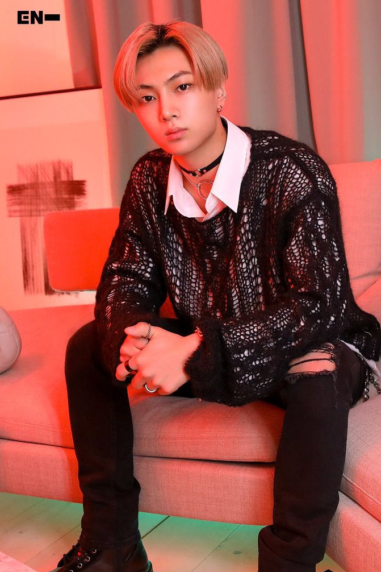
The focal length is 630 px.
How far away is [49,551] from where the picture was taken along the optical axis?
1535 mm

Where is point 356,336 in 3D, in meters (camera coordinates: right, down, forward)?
(0.35, 0.11, 1.34)

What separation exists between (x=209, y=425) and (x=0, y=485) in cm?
60

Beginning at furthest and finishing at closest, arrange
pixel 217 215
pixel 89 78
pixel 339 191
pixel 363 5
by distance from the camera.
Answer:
1. pixel 89 78
2. pixel 363 5
3. pixel 339 191
4. pixel 217 215

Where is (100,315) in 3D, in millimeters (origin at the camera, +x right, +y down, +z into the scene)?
(-192, 62, 1352)

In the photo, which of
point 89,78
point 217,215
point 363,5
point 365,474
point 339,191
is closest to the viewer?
point 365,474

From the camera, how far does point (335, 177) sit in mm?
1696

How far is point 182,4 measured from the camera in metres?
2.47

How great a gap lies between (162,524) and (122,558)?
37cm

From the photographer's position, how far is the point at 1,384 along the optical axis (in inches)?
62.0

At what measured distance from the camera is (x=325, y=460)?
1.07 meters

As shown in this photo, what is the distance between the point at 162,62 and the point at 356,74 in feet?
3.50

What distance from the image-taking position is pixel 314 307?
1.14 meters

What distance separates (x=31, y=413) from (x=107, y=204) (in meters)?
1.47

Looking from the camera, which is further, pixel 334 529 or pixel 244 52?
pixel 244 52

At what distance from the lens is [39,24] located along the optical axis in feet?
9.49

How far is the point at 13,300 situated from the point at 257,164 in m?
1.98

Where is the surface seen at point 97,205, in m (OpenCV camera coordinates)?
(-0.41, -0.35, 2.80)

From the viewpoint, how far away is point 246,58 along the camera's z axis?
225cm

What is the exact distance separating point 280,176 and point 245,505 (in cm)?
66

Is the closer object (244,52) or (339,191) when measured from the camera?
(339,191)

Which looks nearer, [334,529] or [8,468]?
[334,529]

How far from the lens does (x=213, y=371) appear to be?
111cm
